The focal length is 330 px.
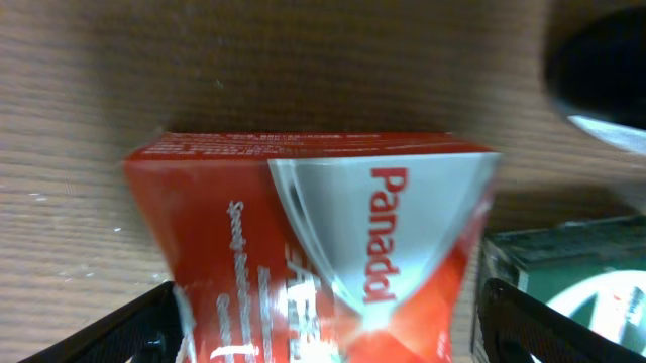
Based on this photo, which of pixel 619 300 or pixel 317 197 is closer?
pixel 317 197

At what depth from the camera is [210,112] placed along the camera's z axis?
0.10 meters

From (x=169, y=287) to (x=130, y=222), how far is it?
1.30 inches

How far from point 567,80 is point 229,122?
99 mm

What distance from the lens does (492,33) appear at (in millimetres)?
94

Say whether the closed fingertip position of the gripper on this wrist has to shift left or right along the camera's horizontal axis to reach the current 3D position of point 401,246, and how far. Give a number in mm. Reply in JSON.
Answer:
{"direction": "right", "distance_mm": 20}

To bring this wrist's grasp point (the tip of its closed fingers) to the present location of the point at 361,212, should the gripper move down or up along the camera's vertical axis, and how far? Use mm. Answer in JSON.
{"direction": "up", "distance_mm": 27}

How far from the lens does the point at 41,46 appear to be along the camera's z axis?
86mm

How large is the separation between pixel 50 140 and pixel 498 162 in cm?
13.9

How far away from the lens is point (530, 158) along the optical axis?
0.11m

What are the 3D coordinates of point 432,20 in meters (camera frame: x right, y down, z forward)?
(0.030, -0.045, 0.091)

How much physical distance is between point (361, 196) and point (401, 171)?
0.01 meters

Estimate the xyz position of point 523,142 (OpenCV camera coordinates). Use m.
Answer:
(0.066, -0.013, 0.108)

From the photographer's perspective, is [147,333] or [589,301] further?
[589,301]

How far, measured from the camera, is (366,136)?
0.10 metres

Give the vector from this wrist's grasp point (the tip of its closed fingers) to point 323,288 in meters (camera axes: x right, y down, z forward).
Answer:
(0.001, -0.007, -0.014)

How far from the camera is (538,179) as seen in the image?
114mm

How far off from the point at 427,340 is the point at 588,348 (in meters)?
0.04

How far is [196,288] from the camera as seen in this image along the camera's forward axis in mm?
77

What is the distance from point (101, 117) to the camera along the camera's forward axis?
93 millimetres

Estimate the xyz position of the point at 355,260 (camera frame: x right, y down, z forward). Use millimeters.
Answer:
(8, 19, 79)

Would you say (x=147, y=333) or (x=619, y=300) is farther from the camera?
(x=619, y=300)

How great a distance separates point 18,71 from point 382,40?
0.325 ft

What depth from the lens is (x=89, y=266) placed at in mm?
111

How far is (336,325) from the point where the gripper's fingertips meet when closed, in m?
0.01
